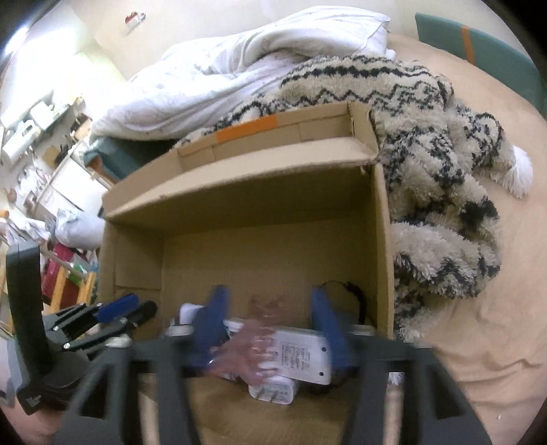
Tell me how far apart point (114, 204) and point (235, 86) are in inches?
15.92

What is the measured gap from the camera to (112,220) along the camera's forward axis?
20.3 centimetres

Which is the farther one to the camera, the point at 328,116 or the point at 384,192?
the point at 328,116

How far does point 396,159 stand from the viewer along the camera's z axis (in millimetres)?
178

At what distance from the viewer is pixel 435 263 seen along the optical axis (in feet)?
0.434

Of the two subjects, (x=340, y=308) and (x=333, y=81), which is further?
(x=333, y=81)

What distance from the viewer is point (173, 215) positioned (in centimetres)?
19.5

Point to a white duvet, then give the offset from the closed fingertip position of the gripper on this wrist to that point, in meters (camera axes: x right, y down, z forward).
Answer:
(256,72), offset (-0.043, -0.468, 0.294)

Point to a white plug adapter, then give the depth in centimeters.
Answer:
[273, 390], 15.1 centimeters

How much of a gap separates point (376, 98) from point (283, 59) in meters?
0.362

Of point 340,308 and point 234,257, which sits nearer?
point 340,308

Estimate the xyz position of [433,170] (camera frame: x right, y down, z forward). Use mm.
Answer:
(150, -62, 146)

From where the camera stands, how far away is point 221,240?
252 millimetres

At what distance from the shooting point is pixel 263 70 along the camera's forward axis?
16.63 inches

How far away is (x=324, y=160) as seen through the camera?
113 millimetres

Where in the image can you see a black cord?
(361, 302)

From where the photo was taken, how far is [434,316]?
0.488 ft

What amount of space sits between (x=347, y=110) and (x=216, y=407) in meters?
0.363

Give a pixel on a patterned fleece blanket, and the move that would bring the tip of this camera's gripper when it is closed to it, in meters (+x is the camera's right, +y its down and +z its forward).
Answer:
(427, 165), offset (0.146, -0.105, 0.021)

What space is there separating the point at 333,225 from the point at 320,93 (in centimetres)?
21.8

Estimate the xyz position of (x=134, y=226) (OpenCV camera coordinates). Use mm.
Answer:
(-180, -15, 234)
